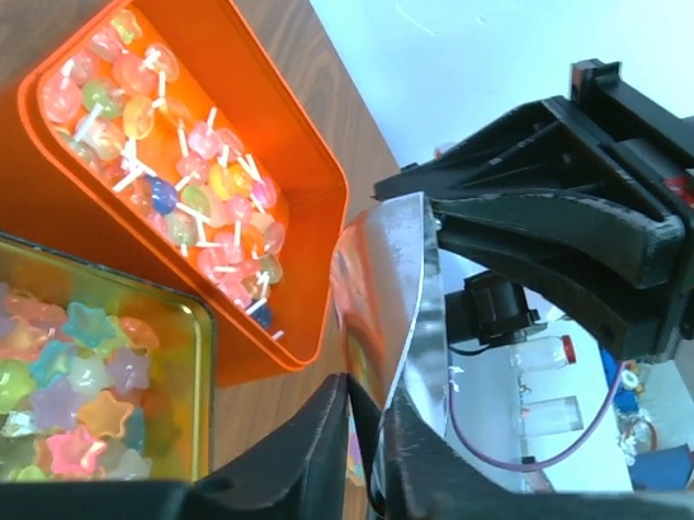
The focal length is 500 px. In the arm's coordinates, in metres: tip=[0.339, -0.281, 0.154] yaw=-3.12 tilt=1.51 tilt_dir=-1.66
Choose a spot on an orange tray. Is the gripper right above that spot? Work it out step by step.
Orange tray: at (43, 197)
Spot straight below the gripper: (366, 385)
Offset right in the image ≈ -0.064 m
Offset up in the image ≈ 0.074 m
Image right, in the arm's axes = (cos(yaw), sin(yaw)) = (cos(-3.12), sin(-3.12)) = (-1.000, -0.022)
Image up, in the arm's axes = (-sin(yaw), cos(yaw)) = (0.022, -1.000)
Move = offset right × image right + offset up × image up = -0.064 × (-1.000, -0.022) + 0.074 × (0.022, -1.000) = (0.066, -0.073) m
Target = tip + move = (0.339, -0.281) + (0.066, -0.073) = (0.405, -0.354) m
Distance to move = √(0.066² + (-0.073)²) = 0.098 m
Lined up (within 0.02 m)? 0.098 ≥ 0.02, so no
